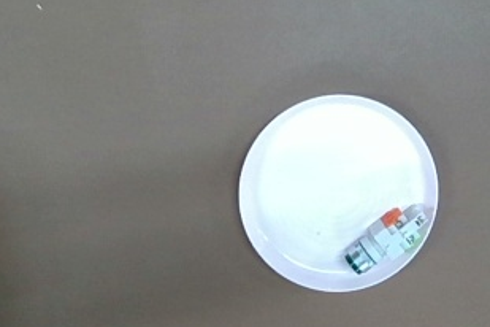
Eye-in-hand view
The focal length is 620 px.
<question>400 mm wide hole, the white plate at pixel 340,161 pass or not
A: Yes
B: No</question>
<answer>A</answer>
